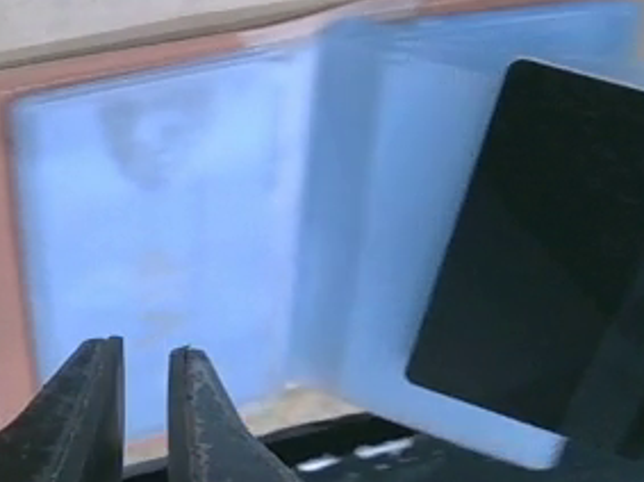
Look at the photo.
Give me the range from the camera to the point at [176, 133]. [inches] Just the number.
7.2

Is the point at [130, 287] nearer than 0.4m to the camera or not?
Yes

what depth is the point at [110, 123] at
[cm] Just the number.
17.5

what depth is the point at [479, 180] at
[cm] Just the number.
19.6

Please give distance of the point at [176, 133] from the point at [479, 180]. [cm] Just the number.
6.0

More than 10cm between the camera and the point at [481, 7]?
Yes

